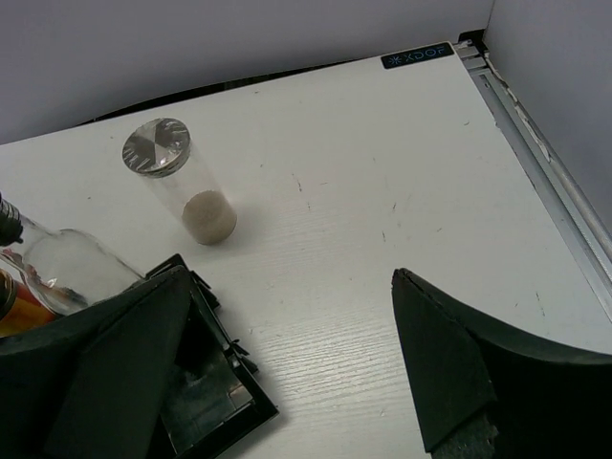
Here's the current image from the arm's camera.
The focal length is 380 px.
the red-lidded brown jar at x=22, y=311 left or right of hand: left
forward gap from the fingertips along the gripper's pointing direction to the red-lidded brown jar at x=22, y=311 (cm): 9.7
